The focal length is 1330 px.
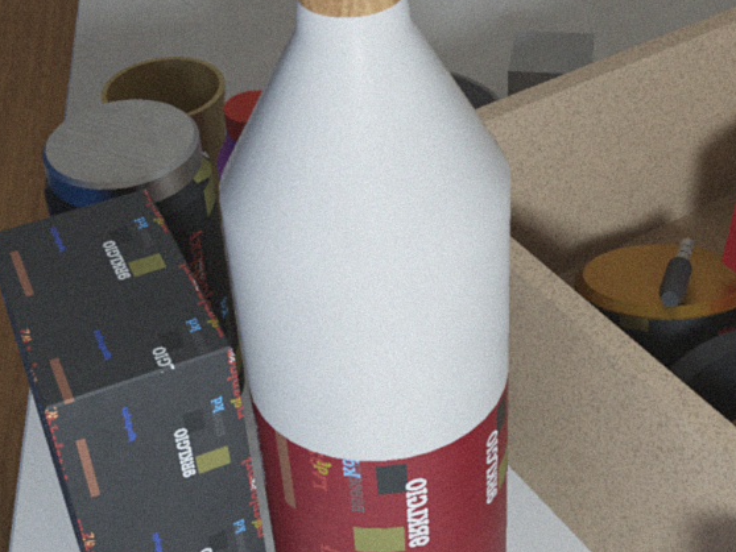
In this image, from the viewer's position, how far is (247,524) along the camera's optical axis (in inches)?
19.06

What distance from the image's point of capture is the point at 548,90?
641 mm

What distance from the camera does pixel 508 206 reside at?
0.396 m

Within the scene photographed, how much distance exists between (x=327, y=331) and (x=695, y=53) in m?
0.368

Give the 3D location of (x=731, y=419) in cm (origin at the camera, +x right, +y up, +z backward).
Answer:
(16.3, -6.5, -59.7)

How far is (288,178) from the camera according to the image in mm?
369

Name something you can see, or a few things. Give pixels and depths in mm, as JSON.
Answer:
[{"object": "plug", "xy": [677, 276], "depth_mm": 607}, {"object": "can", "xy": [643, 307], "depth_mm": 608}, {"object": "bottle", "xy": [373, 310], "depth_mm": 377}]

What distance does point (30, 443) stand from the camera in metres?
0.647

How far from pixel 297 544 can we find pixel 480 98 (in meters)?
0.400

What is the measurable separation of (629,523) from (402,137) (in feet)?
0.794

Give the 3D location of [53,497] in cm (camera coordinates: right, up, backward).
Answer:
(-14.5, -10.2, -62.0)

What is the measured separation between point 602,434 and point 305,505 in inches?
5.60

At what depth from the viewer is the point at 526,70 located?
2.596 ft

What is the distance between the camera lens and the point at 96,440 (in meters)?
0.430

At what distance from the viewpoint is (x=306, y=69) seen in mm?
361
